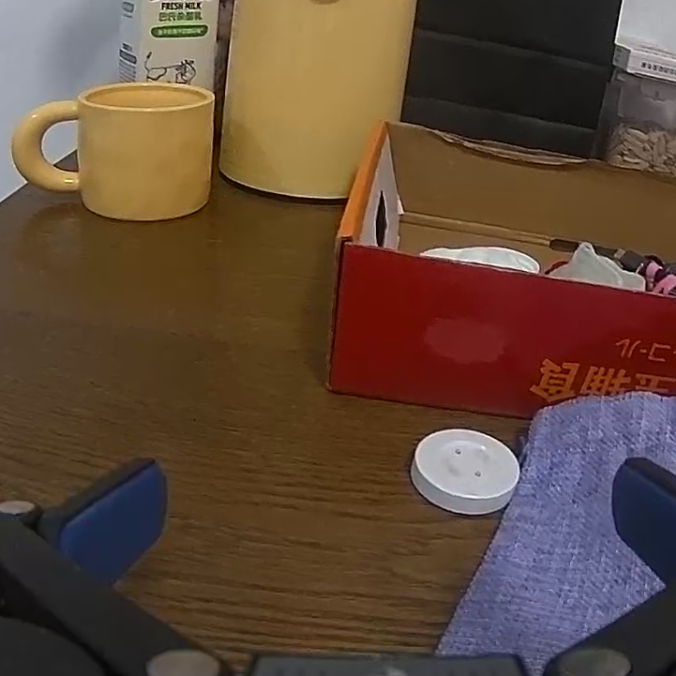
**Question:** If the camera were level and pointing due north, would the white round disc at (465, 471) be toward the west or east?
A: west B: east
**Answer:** B

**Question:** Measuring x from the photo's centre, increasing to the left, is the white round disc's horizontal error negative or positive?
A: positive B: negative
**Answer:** B

